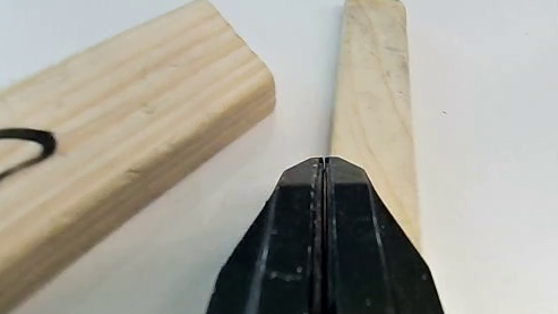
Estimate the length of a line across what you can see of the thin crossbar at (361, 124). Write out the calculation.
True size ≈ 3.2 cm
Opposite edges: (332, 126), (412, 121)
Apparent size = √((412 − 332)² + (126 − 121)²) = 80 px
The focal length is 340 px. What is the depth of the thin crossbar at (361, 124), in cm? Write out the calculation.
Distance from the camera = focal length × true size ÷ apparent size = 340 × 3.2 ÷ 80 = 13.6 cm
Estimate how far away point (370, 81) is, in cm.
14.0
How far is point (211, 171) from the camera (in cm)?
12.3
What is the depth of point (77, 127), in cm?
10.3
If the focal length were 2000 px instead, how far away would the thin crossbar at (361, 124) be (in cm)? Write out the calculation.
Distance from the camera = focal length × true size ÷ apparent size = 2000 × 3.2 ÷ 80 = 80.0 cm
